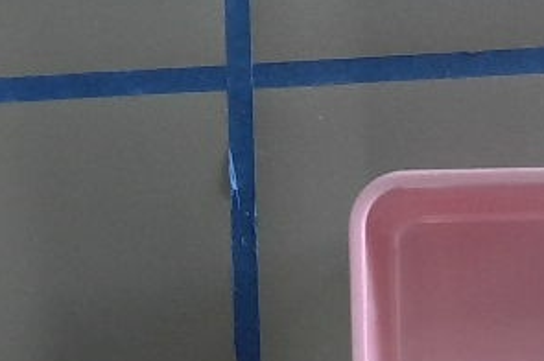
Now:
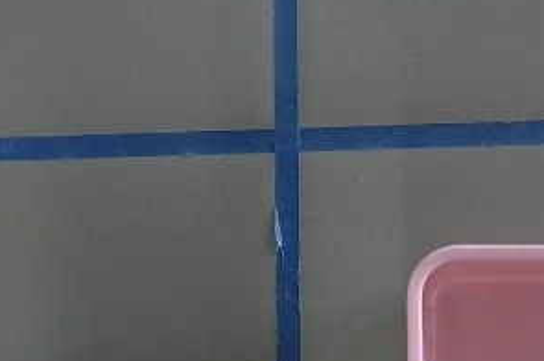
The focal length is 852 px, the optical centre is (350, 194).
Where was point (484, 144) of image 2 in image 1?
[448, 76]
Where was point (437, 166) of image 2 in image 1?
[399, 101]
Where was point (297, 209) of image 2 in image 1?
[252, 149]
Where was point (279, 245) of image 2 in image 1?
[233, 188]
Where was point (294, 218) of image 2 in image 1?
[248, 159]
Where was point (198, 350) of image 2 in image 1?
[151, 300]
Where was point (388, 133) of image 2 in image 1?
[346, 67]
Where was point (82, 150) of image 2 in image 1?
[24, 92]
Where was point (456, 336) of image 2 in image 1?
[421, 279]
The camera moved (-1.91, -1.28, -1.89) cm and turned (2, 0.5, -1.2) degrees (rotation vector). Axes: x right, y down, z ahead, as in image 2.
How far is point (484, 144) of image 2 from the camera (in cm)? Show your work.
Same point in image 1: (448, 76)
Lens distortion: small
Without the rotation = (448, 76) rotated by (-2, -0.5, 1.2) degrees = (442, 108)
Disparity in x = 442 − 484 = -42 px
Pixels from centre = 442 − 350 = 92 px
Depth = (focal length × move right − pixels from centre × move ahead) ÷ disparity = (852 × (-1.91) − 92 × (-1.89)) ÷ (-42) = (-1627.32 − (-173.88)) ÷ (-42) = -1453.44 ÷ (-42) = 34.6 cm
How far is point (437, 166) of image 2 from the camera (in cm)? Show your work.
Same point in image 1: (399, 101)
Lens distortion: small
Without the rotation = (399, 101) rotated by (-2, -0.5, 1.2) degrees = (393, 132)
Disparity in x = 393 − 437 = -44 px
Pixels from centre = 393 − 350 = 43 px
Depth = (focal length × move right − pixels from centre × move ahead) ÷ disparity = (852 × (-1.91) − 43 × (-1.89)) ÷ (-44) = (-1627.32 − (-81.27)) ÷ (-44) = -1546.05 ÷ (-44) = 35.1 cm
